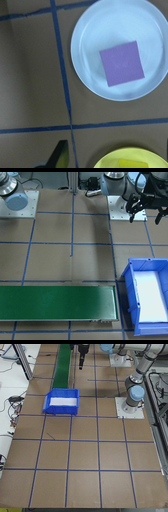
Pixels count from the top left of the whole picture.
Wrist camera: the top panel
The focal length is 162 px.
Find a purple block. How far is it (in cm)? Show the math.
Pixel: (122, 63)
Opposite edges: (117, 45), (126, 82)
Size in the image = √((126 − 117)² + (82 − 45)²) = 38 px
Physical size ≈ 7.3 cm
Distance from the camera = focal length × physical size / size in the image = 162 × 7.3 / 38 = 31.1 cm
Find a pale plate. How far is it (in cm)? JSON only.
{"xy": [89, 31], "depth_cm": 31.6}
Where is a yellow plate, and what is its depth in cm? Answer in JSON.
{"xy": [150, 158], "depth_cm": 34.1}
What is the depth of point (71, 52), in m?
0.32
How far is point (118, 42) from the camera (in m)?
0.31
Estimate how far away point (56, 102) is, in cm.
34.9
